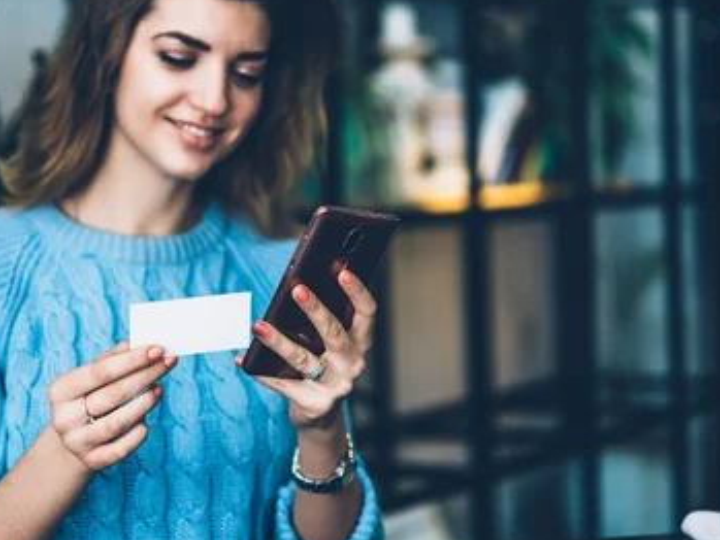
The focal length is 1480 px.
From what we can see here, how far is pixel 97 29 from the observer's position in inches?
69.0

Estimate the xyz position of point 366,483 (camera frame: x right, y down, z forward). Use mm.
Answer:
(7, 254, 1773)

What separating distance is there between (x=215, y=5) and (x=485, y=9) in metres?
3.47

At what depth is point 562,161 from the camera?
501 centimetres

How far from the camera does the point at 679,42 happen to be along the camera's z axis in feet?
19.6

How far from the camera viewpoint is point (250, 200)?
1.93m

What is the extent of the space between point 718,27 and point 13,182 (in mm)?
4566

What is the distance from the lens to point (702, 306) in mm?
6135

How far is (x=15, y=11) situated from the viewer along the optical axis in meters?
3.27

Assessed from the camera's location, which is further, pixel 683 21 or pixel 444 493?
pixel 683 21

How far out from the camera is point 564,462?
5.06 metres

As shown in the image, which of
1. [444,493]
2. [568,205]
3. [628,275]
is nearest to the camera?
[444,493]

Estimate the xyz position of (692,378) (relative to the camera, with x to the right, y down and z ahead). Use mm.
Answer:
(1345, 438, 6068)

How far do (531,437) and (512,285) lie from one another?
82 centimetres

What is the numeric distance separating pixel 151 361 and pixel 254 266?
21.2 inches

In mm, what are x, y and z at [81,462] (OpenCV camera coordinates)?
(-266, 184, 1407)

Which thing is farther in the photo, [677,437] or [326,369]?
[677,437]

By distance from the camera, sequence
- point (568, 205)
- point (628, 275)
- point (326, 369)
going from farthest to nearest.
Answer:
point (628, 275) → point (568, 205) → point (326, 369)

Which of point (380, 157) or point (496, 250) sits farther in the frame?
point (496, 250)

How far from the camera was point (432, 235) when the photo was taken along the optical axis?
520 centimetres

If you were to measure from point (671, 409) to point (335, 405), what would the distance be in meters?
4.22

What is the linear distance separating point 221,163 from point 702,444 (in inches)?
147

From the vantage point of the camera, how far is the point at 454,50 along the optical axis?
16.3ft
